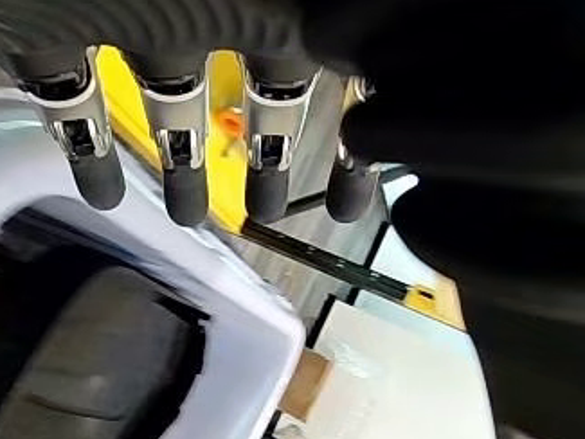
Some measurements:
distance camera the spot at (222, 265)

0.322 m

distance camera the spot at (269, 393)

0.480 m

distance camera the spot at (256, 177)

0.173 m

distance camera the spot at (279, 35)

0.085 m

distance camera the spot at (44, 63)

0.107 m

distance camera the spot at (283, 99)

0.151 m

